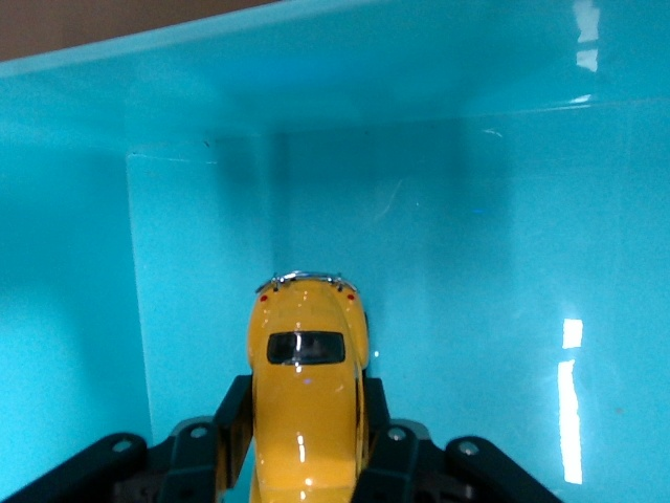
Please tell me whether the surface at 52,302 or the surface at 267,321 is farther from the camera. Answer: The surface at 52,302
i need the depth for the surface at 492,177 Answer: 0.174 metres
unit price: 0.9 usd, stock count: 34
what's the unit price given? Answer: the unit price is 0.9 usd.
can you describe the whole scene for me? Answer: a black gripper is holding a small yellow toy car with a dark rear window and a shiny bumper. below it is a smooth turquoise bin that looks otherwise empty, with bright light reflections on the right. a bit of brown surface shows in the top left corner.
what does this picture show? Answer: a yellow toy car held between two black gripper fingers over a bright blue bin.
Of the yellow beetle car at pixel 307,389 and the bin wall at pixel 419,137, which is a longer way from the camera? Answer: The bin wall
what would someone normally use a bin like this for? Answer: it's for storing or carrying things.
